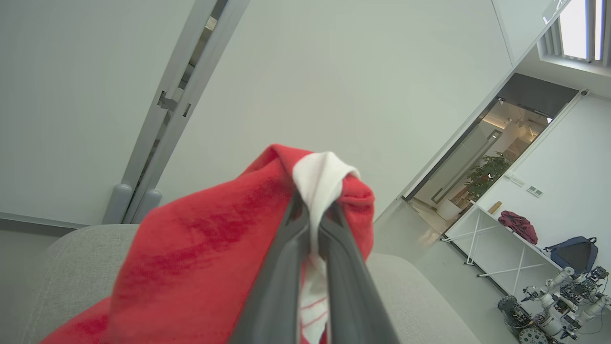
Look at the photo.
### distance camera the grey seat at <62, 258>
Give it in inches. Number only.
12.4

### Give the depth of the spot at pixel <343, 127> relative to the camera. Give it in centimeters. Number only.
73.6

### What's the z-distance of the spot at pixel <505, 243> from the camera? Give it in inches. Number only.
111.3

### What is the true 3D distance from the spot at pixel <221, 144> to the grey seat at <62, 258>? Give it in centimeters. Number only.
39.3

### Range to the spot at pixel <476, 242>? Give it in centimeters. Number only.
310.4

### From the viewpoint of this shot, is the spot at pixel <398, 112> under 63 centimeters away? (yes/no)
No.

